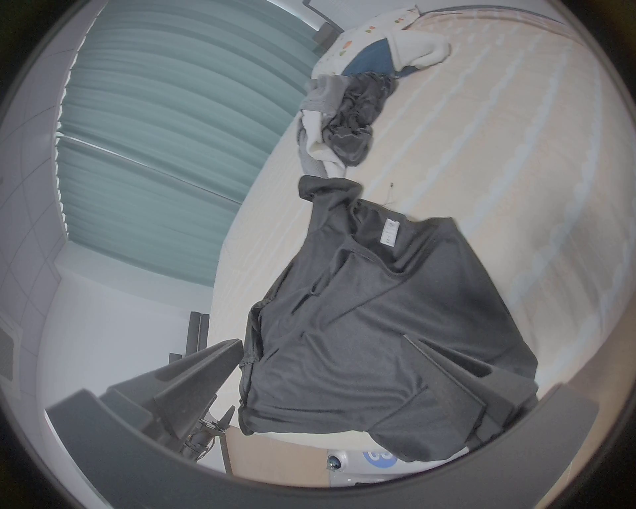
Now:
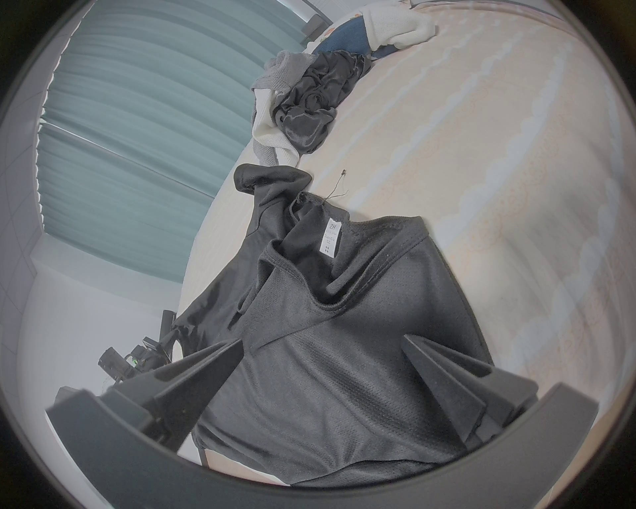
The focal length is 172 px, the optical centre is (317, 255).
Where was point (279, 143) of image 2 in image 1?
[328, 157]
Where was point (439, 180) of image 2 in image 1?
[461, 193]
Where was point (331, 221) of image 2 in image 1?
[389, 221]
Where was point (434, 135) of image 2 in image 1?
[457, 159]
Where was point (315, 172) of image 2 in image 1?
[364, 183]
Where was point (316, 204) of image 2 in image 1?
[372, 209]
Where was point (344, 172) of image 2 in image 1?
[392, 184]
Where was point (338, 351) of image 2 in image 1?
[404, 307]
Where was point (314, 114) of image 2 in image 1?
[357, 134]
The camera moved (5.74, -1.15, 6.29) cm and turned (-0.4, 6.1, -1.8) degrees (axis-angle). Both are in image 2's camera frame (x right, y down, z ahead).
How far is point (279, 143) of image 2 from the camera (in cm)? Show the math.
Match in image 1: (328, 157)
Lens distortion: too large to triangulate
Depth by eye ≈ 24.3 cm
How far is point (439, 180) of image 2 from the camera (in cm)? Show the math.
Match in image 1: (461, 193)
Lens distortion: too large to triangulate
Depth by eye ≈ 10.0 cm
